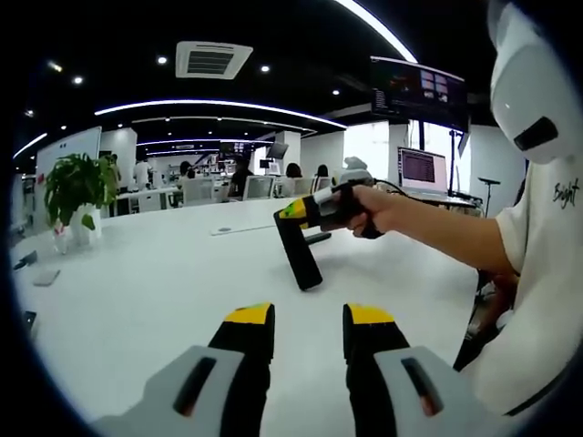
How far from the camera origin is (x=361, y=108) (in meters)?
3.93

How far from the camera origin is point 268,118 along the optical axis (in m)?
4.97

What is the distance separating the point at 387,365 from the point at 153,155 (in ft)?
23.85

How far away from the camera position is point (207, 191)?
2.42m

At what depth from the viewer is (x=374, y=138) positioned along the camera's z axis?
4.64 meters

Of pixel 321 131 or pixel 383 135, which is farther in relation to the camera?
pixel 321 131

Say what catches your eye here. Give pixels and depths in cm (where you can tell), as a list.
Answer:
- white table (137, 291)
- black remote (300, 253): 30.1 cm

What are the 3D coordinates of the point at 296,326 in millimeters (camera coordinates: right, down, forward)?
(-11, 121, 197)

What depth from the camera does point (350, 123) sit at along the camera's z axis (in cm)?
507.4

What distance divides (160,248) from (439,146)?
4485mm

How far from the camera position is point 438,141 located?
3074mm

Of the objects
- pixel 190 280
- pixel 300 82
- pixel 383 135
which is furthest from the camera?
pixel 383 135

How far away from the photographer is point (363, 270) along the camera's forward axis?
0.33 metres

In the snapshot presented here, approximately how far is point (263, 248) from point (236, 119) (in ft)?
18.49

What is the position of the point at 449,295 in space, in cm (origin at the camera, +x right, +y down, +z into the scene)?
(23.2, 11.9, 22.8)

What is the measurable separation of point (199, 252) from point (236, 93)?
418.6 cm

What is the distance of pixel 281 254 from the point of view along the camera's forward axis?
0.40 m

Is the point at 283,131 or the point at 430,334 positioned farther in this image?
the point at 283,131
